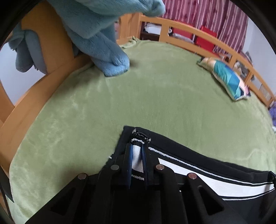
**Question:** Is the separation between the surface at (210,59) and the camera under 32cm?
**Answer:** No.

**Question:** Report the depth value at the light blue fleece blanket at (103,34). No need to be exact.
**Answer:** The camera is 25cm from the light blue fleece blanket at (103,34).

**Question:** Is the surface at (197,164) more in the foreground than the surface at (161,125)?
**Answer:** Yes.

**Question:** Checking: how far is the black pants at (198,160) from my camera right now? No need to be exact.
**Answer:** That's 14cm.

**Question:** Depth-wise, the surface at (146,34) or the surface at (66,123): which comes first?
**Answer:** The surface at (66,123) is closer to the camera.

